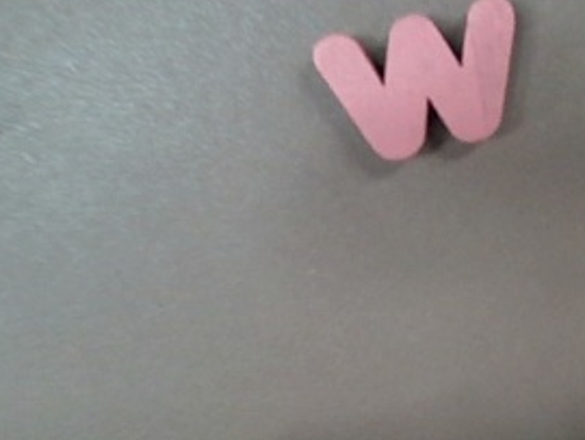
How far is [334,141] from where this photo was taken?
0.161 m

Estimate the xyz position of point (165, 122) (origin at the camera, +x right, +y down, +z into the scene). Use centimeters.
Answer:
(-2.3, -1.8, 16.7)

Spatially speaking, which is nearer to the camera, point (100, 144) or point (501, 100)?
point (501, 100)

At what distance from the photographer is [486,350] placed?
0.160m

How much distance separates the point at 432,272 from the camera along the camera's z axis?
160 mm

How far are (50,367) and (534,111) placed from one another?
109mm

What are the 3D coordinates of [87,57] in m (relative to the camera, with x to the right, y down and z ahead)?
(-0.037, -0.030, 0.168)

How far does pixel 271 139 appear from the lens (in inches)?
6.42

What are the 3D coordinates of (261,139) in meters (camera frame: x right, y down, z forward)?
(-0.005, -0.015, 0.163)

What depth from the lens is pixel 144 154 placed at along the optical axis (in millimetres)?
168

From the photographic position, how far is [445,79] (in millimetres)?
148

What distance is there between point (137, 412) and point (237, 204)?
0.159 feet

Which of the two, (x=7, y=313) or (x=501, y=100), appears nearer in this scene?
(x=501, y=100)

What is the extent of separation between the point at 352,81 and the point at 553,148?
39 millimetres

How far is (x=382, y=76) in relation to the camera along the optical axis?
15.7 cm

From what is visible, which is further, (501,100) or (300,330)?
(300,330)

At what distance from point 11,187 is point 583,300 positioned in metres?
0.113

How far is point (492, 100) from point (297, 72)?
0.121 feet

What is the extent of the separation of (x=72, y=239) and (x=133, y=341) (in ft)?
0.076

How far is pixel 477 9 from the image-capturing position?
145 millimetres

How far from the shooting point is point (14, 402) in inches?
7.15
